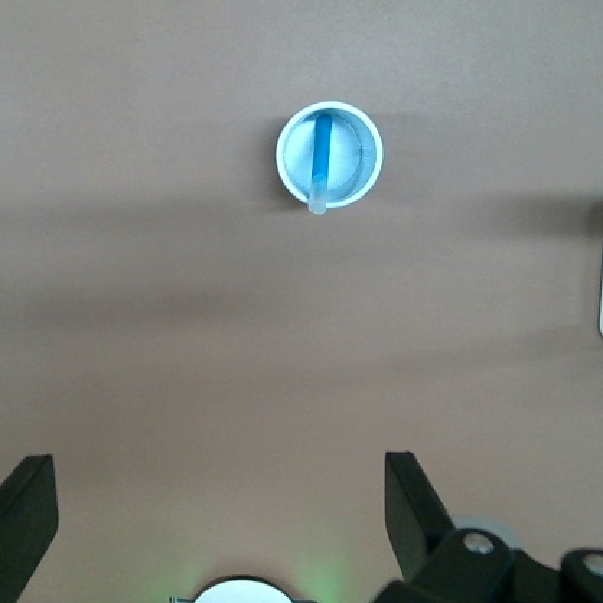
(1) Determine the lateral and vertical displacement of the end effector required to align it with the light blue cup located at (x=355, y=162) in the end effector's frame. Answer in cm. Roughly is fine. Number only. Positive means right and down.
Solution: [11, -11]
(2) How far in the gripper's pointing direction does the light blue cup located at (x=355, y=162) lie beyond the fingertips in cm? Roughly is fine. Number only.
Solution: 42
